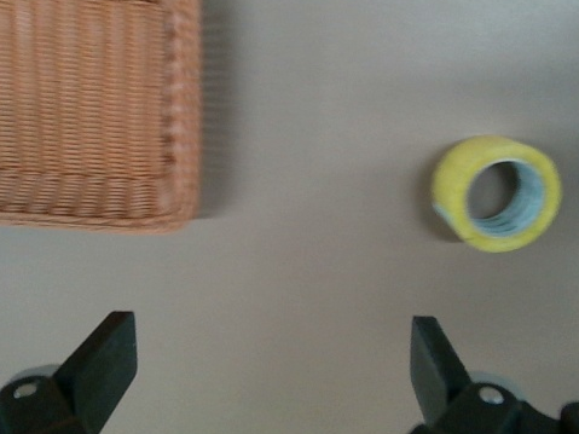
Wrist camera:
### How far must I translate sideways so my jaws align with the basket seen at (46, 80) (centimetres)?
Best guess: 23.9 cm left.

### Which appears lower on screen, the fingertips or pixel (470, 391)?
In the picture, pixel (470, 391) appears lower than the fingertips.

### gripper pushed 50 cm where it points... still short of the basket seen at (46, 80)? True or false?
false

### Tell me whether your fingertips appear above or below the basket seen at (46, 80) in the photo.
In the photo, the fingertips are below the basket seen at (46, 80).

